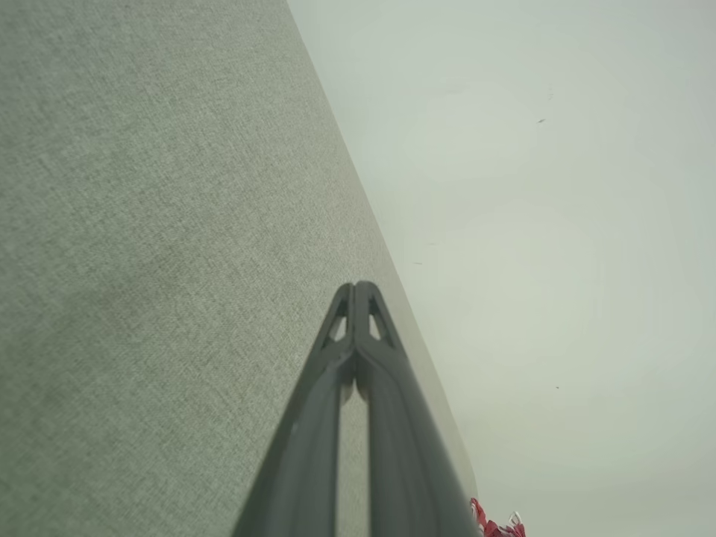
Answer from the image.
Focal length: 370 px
Of the two, pixel x=39, y=69 and pixel x=497, y=277, which one is farther back?
A) pixel x=497, y=277
B) pixel x=39, y=69
Answer:
A)
which one closer to camera, pixel x=199, y=33 or pixel x=631, y=122?
A) pixel x=199, y=33
B) pixel x=631, y=122
Answer:
A)
depth from camera for the pale wall near x=620, y=223
A) 12.6 inches
B) 23.5 inches
Answer:
B)
Let me know the depth of pixel x=27, y=30.
A) 8.7 inches
B) 5.0 inches
Answer:
B)
How much farther from the camera is pixel x=212, y=41 than pixel x=146, y=328?
A) 3.7 inches
B) 7.2 inches
Answer:
A)
